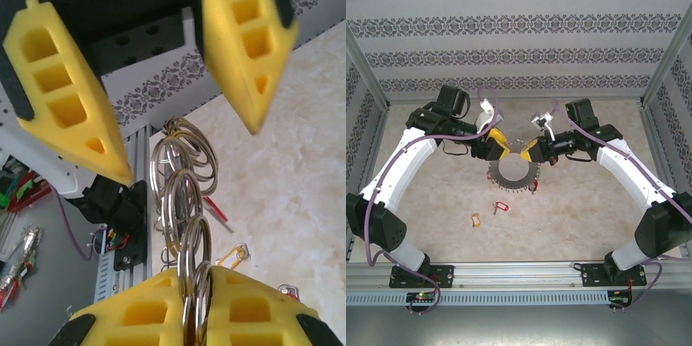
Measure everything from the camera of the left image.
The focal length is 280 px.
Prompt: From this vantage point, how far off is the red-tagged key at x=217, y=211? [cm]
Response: Roughly 46.0 centimeters.

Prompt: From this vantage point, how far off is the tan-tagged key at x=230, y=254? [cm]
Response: That's 40.7 centimeters.

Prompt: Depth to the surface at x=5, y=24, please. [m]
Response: It's 0.097 meters away.

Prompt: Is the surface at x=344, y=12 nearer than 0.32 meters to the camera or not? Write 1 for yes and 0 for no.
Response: 0

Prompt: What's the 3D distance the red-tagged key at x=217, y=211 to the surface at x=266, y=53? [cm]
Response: About 37.3 centimeters apart.

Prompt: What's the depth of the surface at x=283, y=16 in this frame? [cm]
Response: 9.8 centimeters or so.

